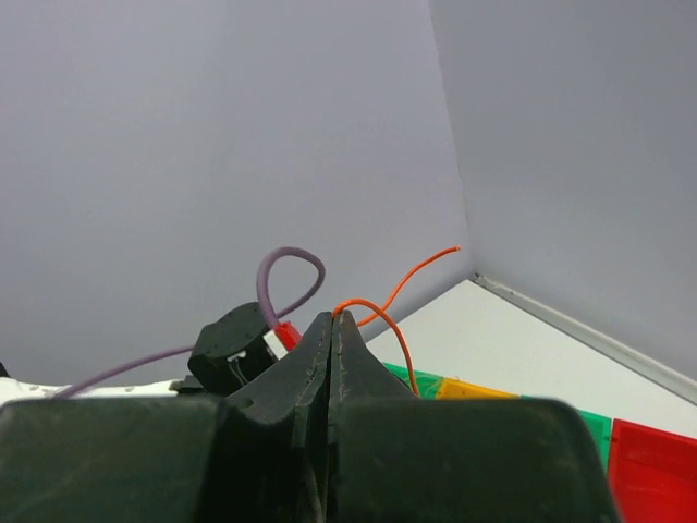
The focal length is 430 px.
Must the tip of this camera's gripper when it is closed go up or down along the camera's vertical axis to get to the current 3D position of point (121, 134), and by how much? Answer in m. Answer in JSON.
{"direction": "up", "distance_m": 0.194}

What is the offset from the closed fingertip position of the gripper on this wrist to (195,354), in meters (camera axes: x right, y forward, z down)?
(-0.105, 0.157, 0.045)

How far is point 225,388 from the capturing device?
317mm

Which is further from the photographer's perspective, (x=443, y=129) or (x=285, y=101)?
(x=443, y=129)

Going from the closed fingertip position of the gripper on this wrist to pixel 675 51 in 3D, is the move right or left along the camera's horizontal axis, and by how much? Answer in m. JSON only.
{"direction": "right", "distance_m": 0.370}

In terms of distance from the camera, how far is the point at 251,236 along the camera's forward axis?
72.4 centimetres

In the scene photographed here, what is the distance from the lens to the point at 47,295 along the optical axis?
603 millimetres

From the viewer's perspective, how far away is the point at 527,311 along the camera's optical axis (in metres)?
0.895

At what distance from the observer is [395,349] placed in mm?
887

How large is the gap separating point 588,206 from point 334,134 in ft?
1.402

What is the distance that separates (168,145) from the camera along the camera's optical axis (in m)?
0.606

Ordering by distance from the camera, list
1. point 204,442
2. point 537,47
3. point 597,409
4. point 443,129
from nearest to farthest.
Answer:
point 204,442, point 537,47, point 597,409, point 443,129

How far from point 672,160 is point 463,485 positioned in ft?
2.176

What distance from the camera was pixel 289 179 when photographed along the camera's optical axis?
2.352ft

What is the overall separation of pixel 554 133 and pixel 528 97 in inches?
2.74

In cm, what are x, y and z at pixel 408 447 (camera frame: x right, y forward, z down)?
(0.4, 3.2, 1.3)

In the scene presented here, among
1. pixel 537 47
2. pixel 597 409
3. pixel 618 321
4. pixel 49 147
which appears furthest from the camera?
pixel 618 321

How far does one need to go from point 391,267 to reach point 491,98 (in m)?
0.372

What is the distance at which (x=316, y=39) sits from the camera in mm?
652

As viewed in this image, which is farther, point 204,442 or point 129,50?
point 129,50

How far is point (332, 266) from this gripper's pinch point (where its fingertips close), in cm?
68.2

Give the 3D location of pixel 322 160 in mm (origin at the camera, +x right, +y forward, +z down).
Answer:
(-47, 734, -177)

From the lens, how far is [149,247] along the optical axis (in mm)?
648

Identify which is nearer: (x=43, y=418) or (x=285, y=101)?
(x=43, y=418)

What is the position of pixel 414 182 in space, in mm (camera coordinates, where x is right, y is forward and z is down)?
(126, 850, -162)

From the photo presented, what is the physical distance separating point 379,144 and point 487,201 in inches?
10.28

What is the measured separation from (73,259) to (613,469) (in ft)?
2.532
